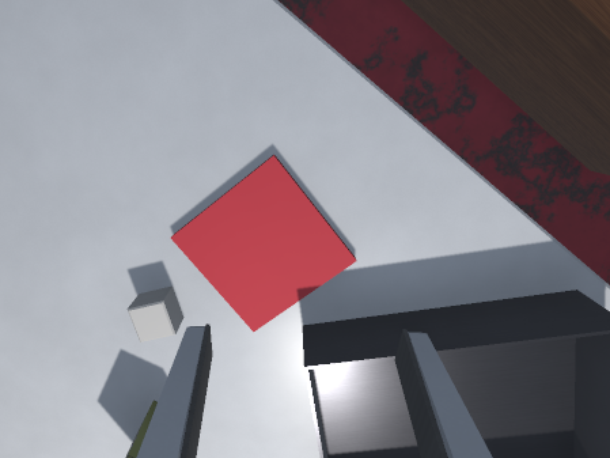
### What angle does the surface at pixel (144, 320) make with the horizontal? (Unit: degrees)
0 degrees

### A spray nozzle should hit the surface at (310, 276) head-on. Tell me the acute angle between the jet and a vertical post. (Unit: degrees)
0 degrees

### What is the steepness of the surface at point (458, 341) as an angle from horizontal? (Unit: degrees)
88 degrees

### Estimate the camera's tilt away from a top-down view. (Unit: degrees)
17 degrees

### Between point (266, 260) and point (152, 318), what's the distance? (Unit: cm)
8 cm

